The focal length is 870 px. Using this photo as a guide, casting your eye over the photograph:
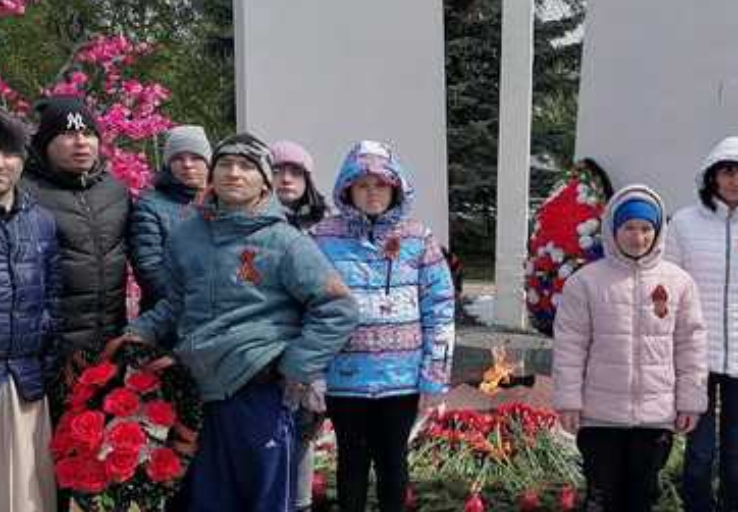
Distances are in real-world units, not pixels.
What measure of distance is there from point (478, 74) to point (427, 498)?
9917mm

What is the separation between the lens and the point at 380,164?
2926 mm

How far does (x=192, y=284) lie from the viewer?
2.87 metres

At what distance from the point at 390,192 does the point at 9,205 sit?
3.88ft

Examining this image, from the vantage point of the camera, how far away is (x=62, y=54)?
70.0ft

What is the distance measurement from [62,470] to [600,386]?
5.83 feet

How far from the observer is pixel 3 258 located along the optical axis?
2.71 metres

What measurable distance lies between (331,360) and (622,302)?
101cm

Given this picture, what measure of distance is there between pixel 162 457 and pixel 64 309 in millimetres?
575

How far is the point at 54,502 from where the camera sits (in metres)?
2.92

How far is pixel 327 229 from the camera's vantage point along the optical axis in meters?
3.04

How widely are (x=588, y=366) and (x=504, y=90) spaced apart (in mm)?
3639

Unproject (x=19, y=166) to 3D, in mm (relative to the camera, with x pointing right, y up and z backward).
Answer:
(-1054, 270, -2782)

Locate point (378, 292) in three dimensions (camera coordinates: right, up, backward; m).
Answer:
(0.03, -0.13, -2.94)

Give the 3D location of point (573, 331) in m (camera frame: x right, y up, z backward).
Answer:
(0.72, -0.27, -2.99)

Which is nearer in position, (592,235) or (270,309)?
(270,309)

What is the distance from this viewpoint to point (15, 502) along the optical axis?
2.78 m

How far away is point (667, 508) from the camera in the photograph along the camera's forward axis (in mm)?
3550

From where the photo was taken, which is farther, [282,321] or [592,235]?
[592,235]

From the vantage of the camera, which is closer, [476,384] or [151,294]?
[151,294]

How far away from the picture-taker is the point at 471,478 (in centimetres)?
380
